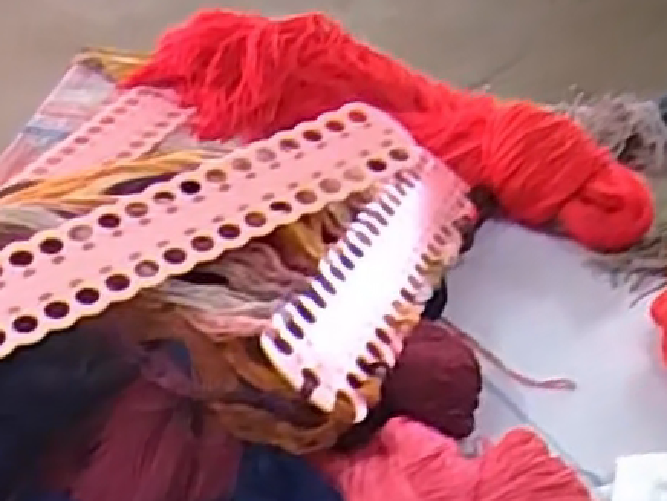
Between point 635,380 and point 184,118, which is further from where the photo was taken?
point 184,118

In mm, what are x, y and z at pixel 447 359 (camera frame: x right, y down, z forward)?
(57, 54, 529)

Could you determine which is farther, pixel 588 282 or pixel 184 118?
pixel 184 118

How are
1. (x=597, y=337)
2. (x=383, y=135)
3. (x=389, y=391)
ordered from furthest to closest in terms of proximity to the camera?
(x=597, y=337) → (x=383, y=135) → (x=389, y=391)

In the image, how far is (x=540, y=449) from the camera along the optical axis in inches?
18.96

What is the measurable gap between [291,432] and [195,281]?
0.309 feet

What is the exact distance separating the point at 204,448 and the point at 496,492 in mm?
130

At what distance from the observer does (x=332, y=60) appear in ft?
2.54

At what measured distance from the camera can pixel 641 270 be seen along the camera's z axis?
0.66m

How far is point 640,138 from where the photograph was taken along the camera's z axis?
2.416ft

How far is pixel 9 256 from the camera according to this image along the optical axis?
50.0 cm

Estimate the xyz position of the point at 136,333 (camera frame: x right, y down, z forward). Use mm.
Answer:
(-92, 39, 491)

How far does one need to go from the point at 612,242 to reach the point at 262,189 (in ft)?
0.79

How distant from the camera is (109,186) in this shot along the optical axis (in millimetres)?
554

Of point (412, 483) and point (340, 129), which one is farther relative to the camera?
point (340, 129)

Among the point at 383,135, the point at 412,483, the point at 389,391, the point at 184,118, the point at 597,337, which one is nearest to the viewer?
the point at 412,483

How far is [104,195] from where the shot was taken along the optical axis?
53.9cm

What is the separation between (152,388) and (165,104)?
0.37 m

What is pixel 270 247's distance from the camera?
518 millimetres

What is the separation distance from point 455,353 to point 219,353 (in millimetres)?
125

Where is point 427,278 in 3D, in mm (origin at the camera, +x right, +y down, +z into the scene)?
(52, 15, 585)

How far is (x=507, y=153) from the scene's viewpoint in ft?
2.22

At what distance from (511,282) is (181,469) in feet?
0.93
